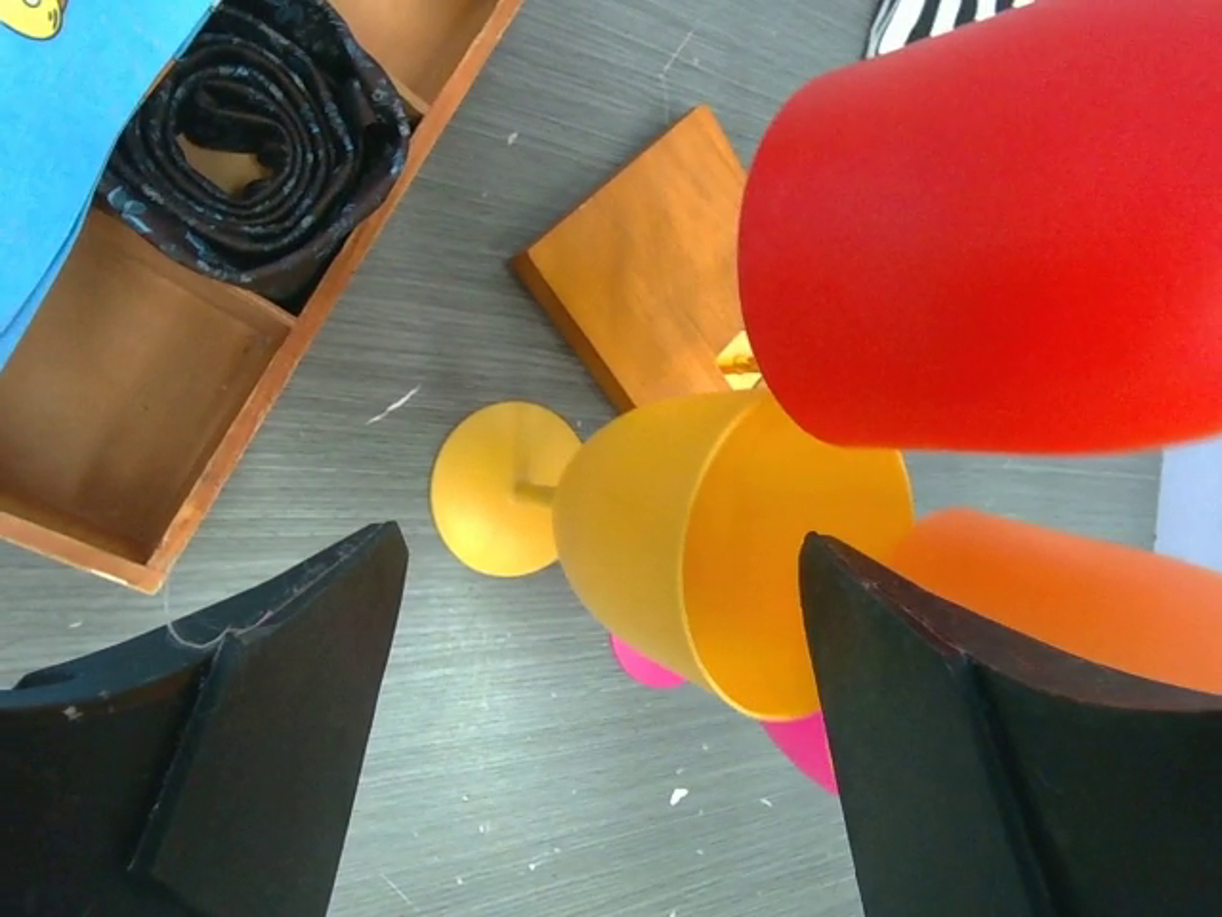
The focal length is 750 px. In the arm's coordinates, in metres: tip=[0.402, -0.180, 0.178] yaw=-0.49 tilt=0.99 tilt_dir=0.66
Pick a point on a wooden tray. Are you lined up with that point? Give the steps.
Wooden tray: pixel (146, 373)
Going straight down, the gripper lands at: (376, 498)
Error right in the image ≈ -0.077 m
Error up in the image ≈ 0.043 m
Image right, in the arm's axes = (cos(yaw), sin(yaw)) = (cos(-0.49), sin(-0.49)) = (0.882, -0.471)
Image up, in the arm's axes = (-sin(yaw), cos(yaw)) = (0.471, 0.882)
Move = error right * image right + error up * image up = -0.077 * (0.882, -0.471) + 0.043 * (0.471, 0.882) = (-0.048, 0.074) m
Target = tip + move = (0.402, -0.180) + (-0.048, 0.074) = (0.354, -0.106) m
Distance to move = sqrt((-0.048)^2 + 0.074^2) = 0.088 m
Lined up (within 0.02 m)? 0.088 >= 0.02, so no
